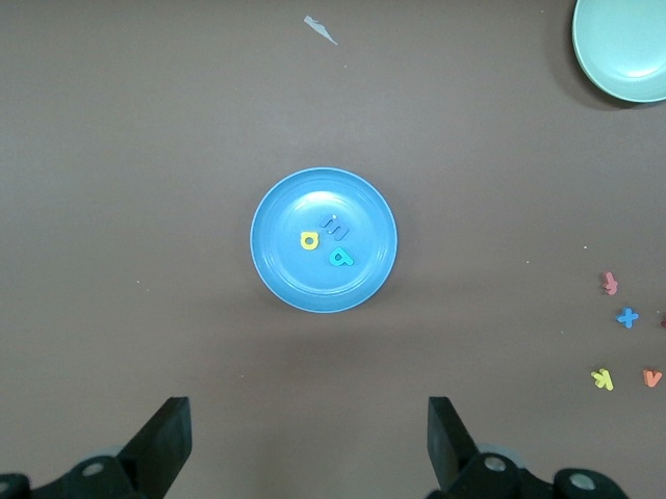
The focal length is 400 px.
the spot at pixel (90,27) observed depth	53 centimetres
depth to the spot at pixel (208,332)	58 centimetres
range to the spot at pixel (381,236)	55 centimetres
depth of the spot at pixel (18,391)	59 centimetres
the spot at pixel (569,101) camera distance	54 centimetres
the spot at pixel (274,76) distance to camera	54 centimetres
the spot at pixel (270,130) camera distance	55 centimetres
